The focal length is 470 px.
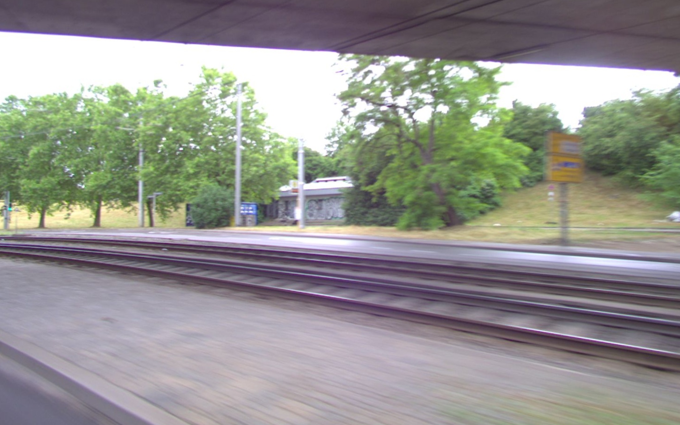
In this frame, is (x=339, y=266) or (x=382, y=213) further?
(x=382, y=213)

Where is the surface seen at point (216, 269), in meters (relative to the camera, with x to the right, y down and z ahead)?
(-3.14, 1.42, 11.74)

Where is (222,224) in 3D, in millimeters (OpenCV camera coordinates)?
(-9482, 896, 37147)

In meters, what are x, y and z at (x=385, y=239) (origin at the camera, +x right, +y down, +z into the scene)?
(2.22, 1.32, 23.36)

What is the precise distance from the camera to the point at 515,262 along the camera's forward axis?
545 inches

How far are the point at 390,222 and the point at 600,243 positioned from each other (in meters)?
21.3

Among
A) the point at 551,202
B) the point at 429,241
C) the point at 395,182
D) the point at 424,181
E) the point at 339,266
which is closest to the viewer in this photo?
the point at 339,266

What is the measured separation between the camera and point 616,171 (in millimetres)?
42045

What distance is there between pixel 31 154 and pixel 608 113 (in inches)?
2179

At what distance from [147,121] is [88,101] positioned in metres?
19.1

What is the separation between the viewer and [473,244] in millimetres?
20689

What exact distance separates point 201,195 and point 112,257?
72.1 feet

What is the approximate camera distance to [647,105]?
4260 cm

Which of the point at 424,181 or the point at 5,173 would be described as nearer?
the point at 424,181

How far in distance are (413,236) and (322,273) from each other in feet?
51.3

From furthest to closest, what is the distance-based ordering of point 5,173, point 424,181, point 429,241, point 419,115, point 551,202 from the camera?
1. point 5,173
2. point 551,202
3. point 419,115
4. point 424,181
5. point 429,241

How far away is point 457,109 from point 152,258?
55.5 feet

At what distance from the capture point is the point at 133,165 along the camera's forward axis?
44620 millimetres

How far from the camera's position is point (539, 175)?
44.6 m

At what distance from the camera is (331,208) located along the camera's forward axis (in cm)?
5079

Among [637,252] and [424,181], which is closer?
[637,252]

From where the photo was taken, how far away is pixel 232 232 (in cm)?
3273

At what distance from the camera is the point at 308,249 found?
1798cm
